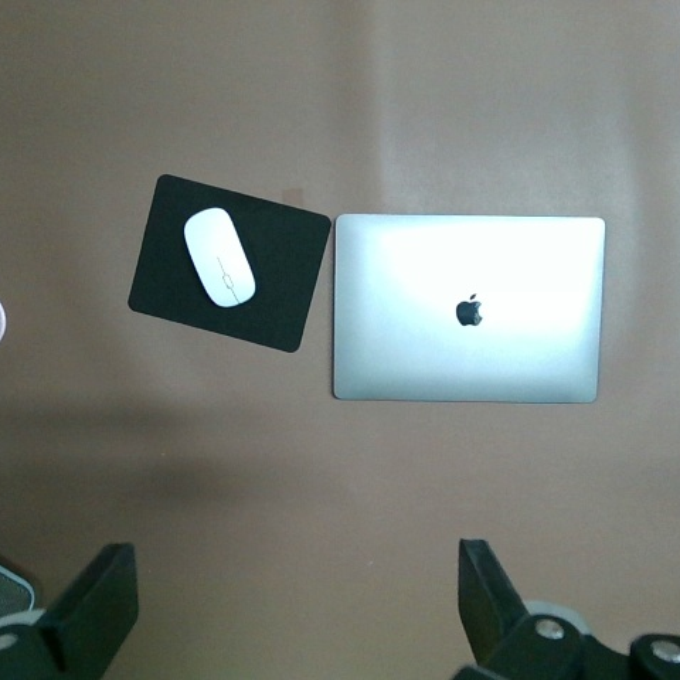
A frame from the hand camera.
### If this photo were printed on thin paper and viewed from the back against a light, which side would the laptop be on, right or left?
left

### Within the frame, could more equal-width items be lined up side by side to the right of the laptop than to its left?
no

